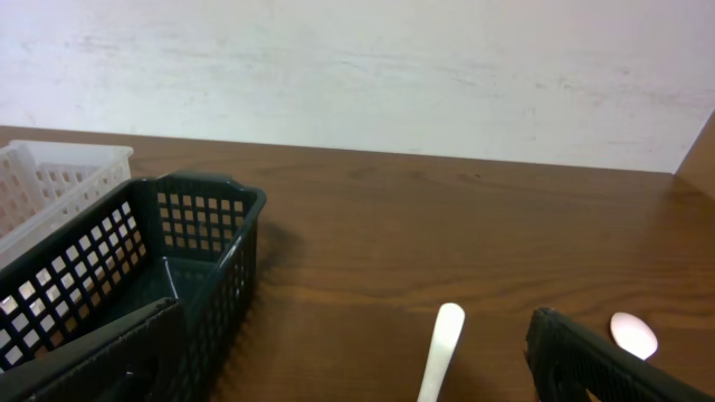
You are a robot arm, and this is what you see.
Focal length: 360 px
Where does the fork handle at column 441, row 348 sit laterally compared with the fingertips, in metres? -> right 0.069 metres
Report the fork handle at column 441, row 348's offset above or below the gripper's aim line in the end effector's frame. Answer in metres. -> down 0.158 metres
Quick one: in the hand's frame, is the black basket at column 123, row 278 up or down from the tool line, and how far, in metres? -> down 0.121 metres
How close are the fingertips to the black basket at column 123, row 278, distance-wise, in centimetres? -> 29.7 centimetres
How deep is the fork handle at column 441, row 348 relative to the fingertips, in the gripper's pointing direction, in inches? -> 5.6 inches
